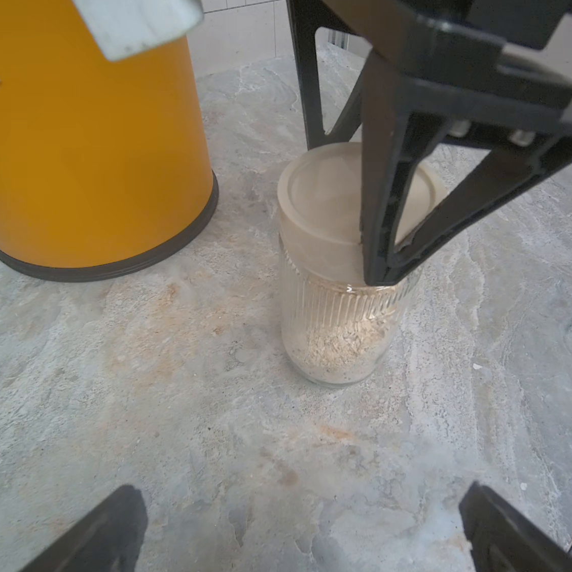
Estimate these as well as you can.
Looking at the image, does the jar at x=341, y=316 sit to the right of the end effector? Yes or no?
Yes.
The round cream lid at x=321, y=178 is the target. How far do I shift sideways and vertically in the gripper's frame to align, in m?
Right by 0.007 m, then up by 0.064 m.
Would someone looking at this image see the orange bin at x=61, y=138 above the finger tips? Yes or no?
Yes.
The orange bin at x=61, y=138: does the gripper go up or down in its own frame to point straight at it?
Up.
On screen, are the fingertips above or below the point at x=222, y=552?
Above.
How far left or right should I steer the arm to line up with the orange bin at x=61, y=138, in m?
Left by 0.161 m.
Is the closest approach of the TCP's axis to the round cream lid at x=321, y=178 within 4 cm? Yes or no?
No.
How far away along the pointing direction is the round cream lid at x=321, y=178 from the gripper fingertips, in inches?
4.2 in.
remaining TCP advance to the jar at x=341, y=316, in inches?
3.7 in.
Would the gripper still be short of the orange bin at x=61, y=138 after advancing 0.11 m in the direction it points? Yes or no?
Yes.
